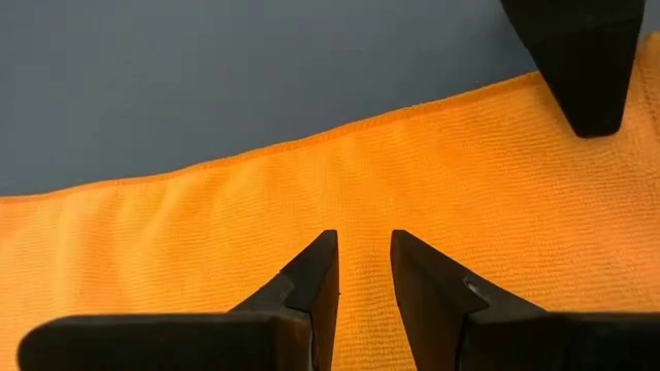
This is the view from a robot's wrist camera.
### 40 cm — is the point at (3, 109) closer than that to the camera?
Yes.

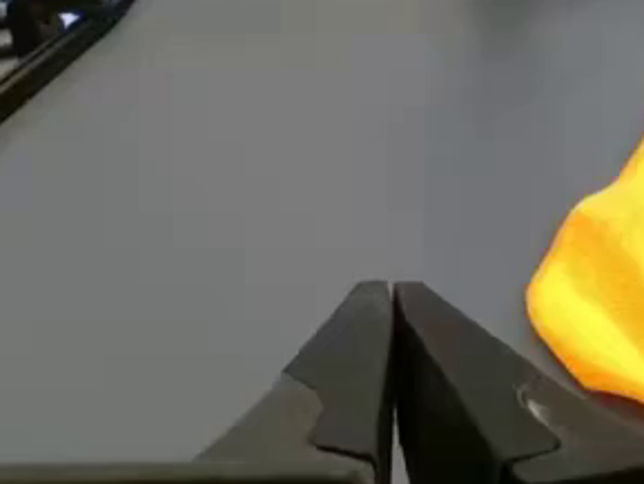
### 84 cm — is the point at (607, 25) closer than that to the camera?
Yes.

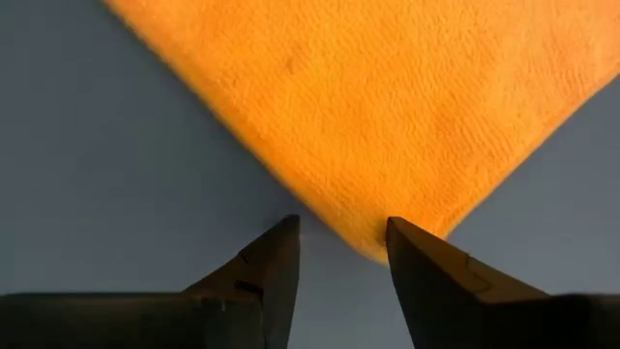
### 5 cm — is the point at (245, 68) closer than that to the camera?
No.

